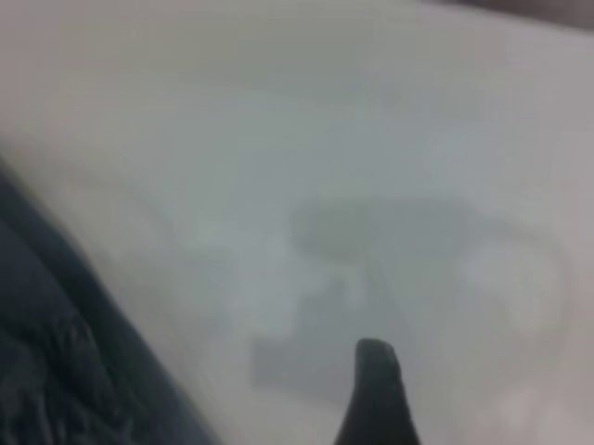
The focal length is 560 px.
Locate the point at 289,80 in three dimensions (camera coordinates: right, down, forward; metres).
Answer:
(-0.002, -0.086, 0.327)

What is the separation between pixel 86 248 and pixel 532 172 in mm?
260

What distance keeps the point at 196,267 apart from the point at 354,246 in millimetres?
90

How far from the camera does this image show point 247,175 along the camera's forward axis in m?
0.32

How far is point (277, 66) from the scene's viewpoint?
1.073 ft

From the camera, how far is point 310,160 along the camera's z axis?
0.33m

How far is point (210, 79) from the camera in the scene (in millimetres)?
322

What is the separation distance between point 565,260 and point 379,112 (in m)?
0.14

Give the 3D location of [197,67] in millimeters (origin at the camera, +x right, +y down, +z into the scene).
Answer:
(-54, -92, 322)

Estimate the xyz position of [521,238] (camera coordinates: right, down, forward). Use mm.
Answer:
(135, 6, 336)

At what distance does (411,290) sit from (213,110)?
0.504 feet

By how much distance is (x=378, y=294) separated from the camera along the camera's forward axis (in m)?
0.32

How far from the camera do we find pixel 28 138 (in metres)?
0.31

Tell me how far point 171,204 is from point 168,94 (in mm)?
63

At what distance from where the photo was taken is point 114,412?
0.978 feet

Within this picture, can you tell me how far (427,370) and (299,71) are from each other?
0.19 metres

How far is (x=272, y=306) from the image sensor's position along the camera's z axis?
317mm

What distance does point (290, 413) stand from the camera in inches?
12.33
